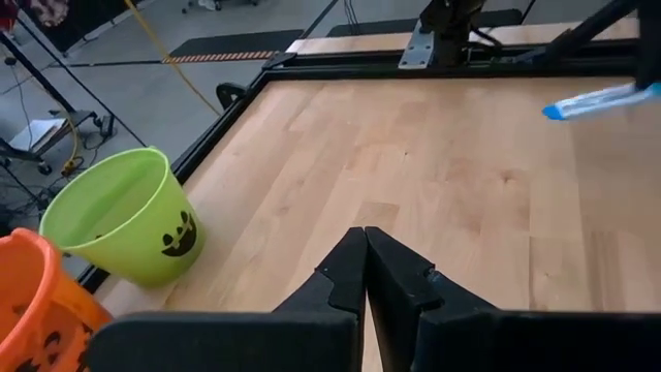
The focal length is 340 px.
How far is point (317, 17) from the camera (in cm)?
329.9
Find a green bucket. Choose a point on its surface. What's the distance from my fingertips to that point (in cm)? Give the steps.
Where the fingertips would meet: pixel (363, 247), depth ≈ 11.0 cm
Green bucket: pixel (143, 242), depth ≈ 35.2 cm
Forward = object depth - fingertip depth = 35.2 - 11.0 = 24.2 cm
Right of the fingertips ≈ -21.1 cm
Down from the fingertips ≈ 3.7 cm
Straight-line distance = sqrt(forward^2 + right^2 + down^2) = sqrt(24.2^2 + (-21.1)^2 + 3.7^2) = 32.3 cm
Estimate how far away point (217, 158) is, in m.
0.568
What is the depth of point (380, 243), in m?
0.091
